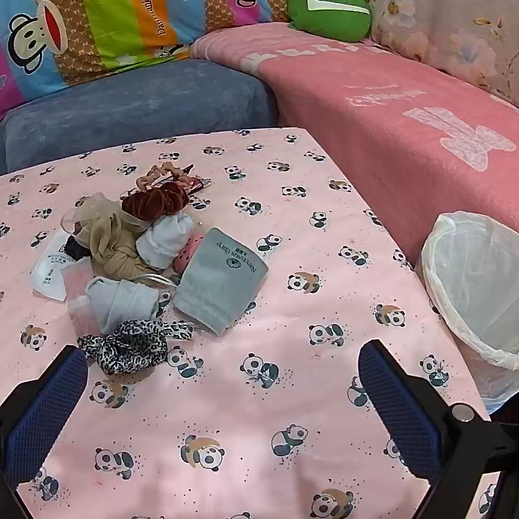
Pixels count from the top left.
The width across the grey pouch near (223, 275) works out to 0.07m.
Measured from the camera, the farther of the blue cushion near (187, 97) and the pink panda-print cloth near (241, 465) is the blue cushion.
The distance between the lens and the grey pouch near (223, 275) is 0.32m.
